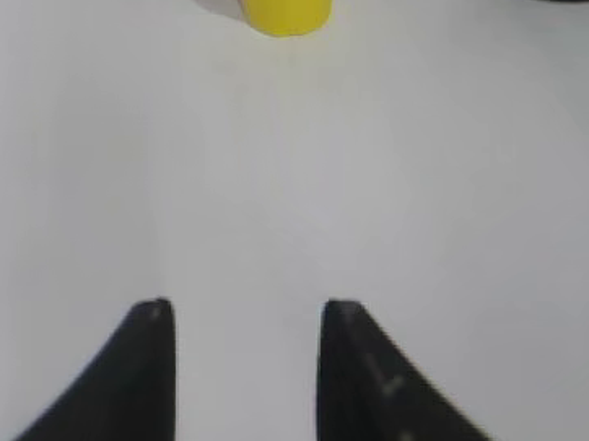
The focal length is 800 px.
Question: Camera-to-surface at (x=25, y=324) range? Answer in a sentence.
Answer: The z-distance from the camera to the surface at (x=25, y=324) is 31.8 centimetres.

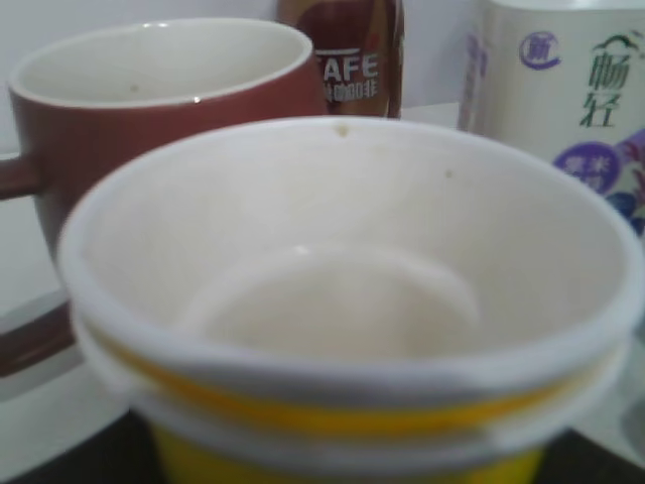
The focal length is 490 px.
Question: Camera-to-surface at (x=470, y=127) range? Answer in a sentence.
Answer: The z-distance from the camera to the surface at (x=470, y=127) is 15.2 centimetres.

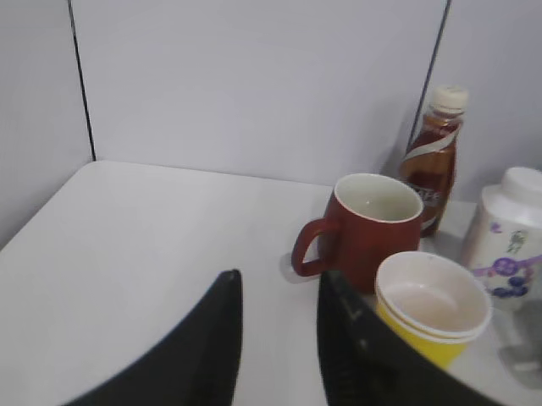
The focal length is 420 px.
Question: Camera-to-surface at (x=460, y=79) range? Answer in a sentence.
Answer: The z-distance from the camera to the surface at (x=460, y=79) is 48.4 centimetres.

